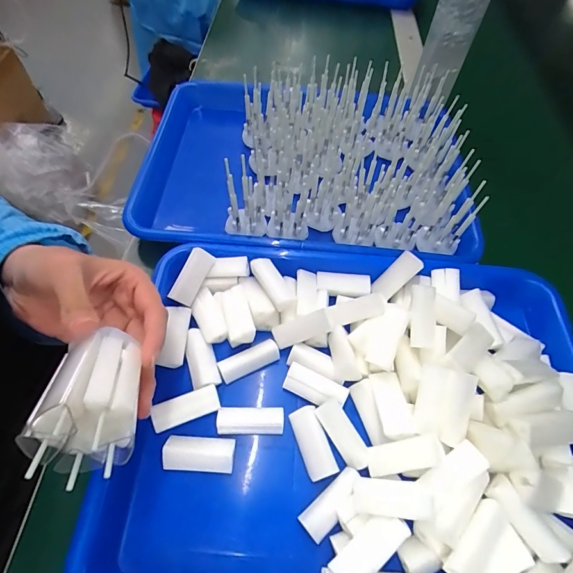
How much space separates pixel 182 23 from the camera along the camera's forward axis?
1.034 metres

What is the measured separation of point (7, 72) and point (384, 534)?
1752 millimetres

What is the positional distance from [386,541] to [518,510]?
80 mm

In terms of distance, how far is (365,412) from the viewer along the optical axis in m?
0.261

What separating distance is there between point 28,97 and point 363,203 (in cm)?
154.9

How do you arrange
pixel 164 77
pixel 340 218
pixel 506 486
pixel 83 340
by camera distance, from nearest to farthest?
pixel 83 340 → pixel 506 486 → pixel 340 218 → pixel 164 77

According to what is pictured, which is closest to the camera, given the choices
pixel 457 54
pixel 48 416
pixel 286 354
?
pixel 48 416

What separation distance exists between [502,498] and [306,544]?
0.120 m

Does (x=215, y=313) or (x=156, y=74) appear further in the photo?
(x=156, y=74)

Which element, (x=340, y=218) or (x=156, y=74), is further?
(x=156, y=74)

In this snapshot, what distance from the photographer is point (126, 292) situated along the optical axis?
24.4cm

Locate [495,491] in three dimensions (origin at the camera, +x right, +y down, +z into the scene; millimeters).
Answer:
(125, 123, 219)

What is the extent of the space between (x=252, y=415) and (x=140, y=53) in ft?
4.090

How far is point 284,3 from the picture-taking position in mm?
648

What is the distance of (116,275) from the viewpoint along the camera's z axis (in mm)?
243

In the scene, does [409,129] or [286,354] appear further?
[409,129]

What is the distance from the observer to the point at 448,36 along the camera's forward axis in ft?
1.339

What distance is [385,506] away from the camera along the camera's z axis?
214mm

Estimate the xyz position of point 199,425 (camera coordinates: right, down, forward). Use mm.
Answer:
(-60, 96, 253)

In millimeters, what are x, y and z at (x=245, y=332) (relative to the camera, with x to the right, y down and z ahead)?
(-30, 33, 267)

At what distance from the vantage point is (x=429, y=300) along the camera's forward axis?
10.69 inches

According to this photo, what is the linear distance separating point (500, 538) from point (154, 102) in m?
1.000

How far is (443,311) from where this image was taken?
266mm
